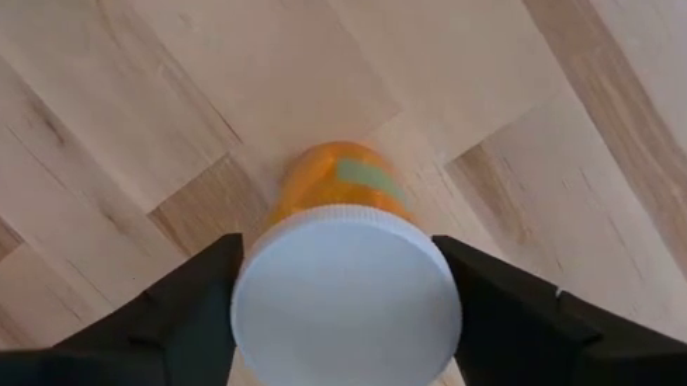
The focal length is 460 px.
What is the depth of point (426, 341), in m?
0.087
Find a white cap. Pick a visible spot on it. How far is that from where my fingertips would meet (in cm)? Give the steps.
Where the fingertips would meet: at (343, 251), depth ≈ 10.9 cm
White cap: at (346, 306), depth ≈ 8.6 cm
Forward = object depth − fingertip depth = 8.6 − 10.9 = -2.3 cm
Right of the fingertips ≈ -0.2 cm
Down from the fingertips ≈ 0.7 cm
Straight-line distance = √(forward² + right² + down²) = √((-2.3)² + (-0.2)² + 0.7²) = 2.4 cm
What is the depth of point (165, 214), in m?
0.156
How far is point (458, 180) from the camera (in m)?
0.145
